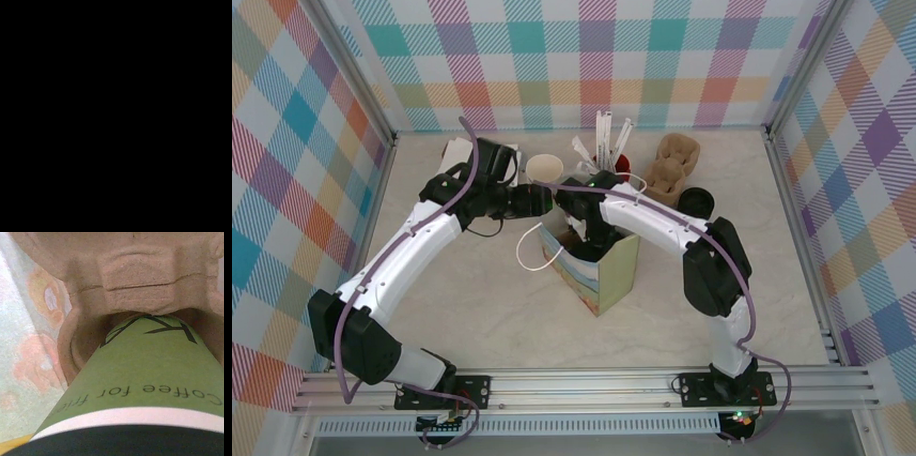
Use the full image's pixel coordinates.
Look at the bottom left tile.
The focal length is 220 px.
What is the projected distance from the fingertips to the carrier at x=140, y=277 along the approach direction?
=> 4.0 cm
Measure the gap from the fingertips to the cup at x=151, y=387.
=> 3.7 cm
